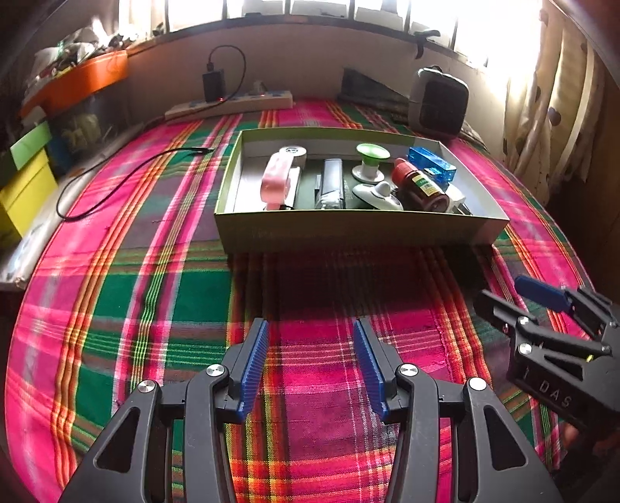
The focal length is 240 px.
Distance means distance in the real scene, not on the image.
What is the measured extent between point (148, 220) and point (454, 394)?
24.4cm

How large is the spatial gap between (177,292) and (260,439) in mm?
103

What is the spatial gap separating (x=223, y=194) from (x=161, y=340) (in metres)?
0.102

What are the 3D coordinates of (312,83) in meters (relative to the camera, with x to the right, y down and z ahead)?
(0.008, -0.410, 0.431)

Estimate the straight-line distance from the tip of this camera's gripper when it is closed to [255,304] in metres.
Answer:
0.034

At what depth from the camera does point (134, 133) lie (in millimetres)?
357

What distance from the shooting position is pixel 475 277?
6.27 inches

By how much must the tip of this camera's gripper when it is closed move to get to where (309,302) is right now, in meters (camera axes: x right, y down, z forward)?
(0.001, -0.011, 0.010)

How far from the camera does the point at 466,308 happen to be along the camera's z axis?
0.464ft

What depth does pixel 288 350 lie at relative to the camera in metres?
0.121

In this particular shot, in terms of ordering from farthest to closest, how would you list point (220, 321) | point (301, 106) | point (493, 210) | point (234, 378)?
1. point (301, 106)
2. point (493, 210)
3. point (220, 321)
4. point (234, 378)

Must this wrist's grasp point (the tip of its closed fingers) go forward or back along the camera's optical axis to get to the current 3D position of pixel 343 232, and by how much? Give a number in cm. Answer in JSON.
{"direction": "forward", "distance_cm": 1.9}

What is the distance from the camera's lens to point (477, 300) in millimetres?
132

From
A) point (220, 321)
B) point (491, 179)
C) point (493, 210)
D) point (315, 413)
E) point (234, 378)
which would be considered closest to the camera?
point (234, 378)

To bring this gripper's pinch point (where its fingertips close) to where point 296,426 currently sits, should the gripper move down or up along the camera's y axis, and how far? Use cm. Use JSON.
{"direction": "down", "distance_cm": 4.4}

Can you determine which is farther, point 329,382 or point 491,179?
point 491,179

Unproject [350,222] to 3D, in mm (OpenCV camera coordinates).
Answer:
(25, -25, 143)

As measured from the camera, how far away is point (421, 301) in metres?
0.144

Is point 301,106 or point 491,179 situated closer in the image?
point 491,179

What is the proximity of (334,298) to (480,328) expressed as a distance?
108 millimetres

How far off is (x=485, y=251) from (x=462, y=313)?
83 mm

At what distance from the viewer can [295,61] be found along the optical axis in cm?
38.5

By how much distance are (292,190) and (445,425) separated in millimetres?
197

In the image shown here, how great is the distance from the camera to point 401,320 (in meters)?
0.135

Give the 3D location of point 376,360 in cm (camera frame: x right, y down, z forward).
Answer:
(2.5, 3.7, 8.3)

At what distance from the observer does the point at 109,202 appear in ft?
0.646

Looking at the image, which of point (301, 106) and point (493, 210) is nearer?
point (493, 210)
